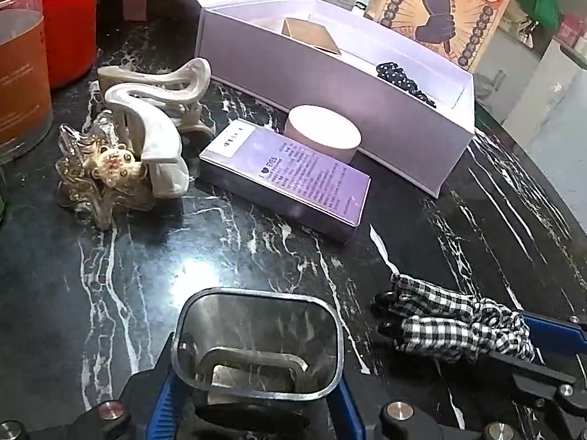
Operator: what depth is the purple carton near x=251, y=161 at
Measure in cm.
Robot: The depth is 18.5 centimetres.
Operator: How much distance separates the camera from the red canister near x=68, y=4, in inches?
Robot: 7.0 inches from the camera.
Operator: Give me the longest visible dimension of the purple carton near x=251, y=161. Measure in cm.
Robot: My estimate is 9.0 centimetres.
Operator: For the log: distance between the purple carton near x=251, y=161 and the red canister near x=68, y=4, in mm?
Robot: I get 179 millimetres.
